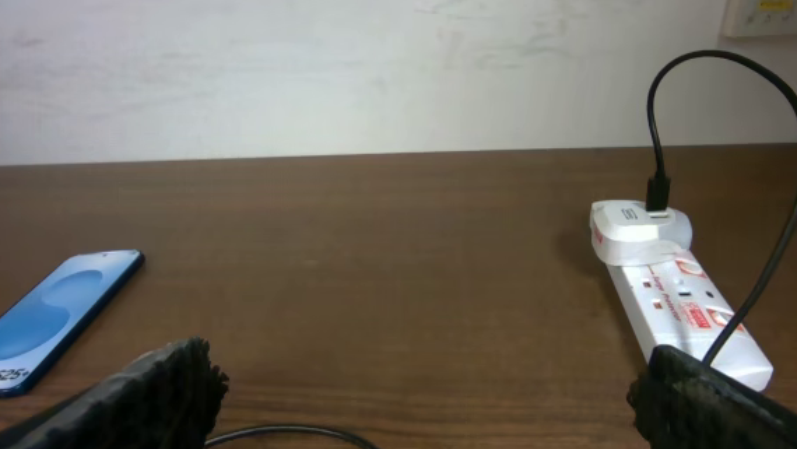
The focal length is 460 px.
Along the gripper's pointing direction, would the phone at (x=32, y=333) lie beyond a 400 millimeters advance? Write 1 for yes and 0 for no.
0

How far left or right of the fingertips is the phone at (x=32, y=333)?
Left by 30.5 centimeters

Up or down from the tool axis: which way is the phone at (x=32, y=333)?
Down

